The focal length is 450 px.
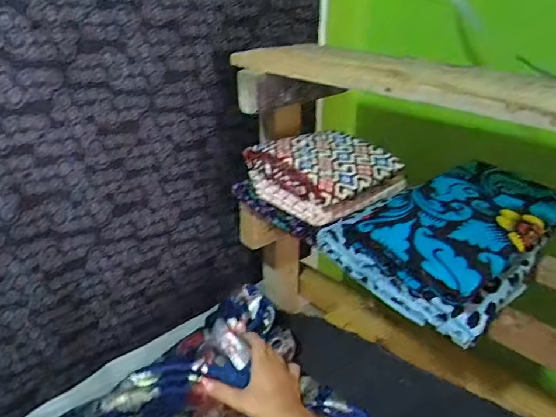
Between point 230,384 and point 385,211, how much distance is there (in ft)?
0.97

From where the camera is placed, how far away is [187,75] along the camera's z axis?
2.098 feet

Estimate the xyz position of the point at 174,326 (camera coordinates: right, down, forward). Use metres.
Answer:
(-0.183, 0.209, 0.801)

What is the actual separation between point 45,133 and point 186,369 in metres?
0.34

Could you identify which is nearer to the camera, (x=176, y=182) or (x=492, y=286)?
(x=492, y=286)

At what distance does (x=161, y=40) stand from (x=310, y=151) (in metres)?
0.25

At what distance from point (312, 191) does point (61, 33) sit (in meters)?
0.34

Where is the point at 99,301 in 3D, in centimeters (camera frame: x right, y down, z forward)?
(-26.1, 13.6, 66.4)

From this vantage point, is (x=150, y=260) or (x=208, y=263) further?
(x=208, y=263)

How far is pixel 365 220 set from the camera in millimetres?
514

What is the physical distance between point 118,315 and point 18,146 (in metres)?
0.30

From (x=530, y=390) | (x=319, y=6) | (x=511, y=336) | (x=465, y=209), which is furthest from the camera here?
(x=319, y=6)

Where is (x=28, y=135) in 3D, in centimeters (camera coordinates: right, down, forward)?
(-28.8, -8.4, 52.4)

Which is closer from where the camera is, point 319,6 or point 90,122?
point 90,122

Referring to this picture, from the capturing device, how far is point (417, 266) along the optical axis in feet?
1.49

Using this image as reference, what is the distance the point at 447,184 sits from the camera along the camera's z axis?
0.57 m

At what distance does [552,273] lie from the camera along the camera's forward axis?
543 millimetres

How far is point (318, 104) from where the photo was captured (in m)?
0.85

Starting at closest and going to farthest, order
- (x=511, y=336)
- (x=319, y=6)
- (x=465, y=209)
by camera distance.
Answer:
(x=511, y=336) → (x=465, y=209) → (x=319, y=6)

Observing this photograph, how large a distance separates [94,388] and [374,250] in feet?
1.69

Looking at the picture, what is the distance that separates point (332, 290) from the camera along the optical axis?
81.0cm

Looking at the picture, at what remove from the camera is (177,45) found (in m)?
0.61

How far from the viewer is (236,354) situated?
610 millimetres
